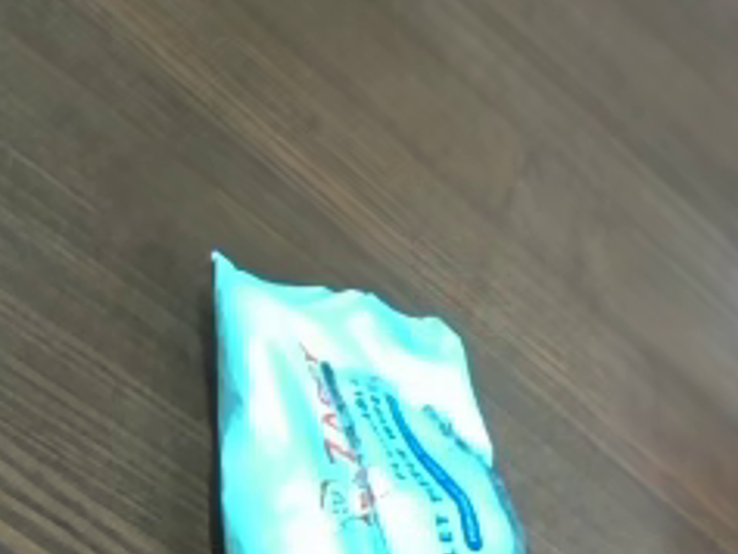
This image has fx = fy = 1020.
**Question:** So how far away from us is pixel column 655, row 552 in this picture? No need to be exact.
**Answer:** About 33 cm

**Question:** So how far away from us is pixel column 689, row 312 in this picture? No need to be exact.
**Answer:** About 41 cm

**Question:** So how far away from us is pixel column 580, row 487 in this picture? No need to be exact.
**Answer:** About 32 cm

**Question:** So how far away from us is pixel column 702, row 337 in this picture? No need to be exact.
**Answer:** About 41 cm

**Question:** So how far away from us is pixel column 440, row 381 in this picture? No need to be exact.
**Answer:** About 26 cm

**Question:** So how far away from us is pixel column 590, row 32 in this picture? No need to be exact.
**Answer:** About 46 cm

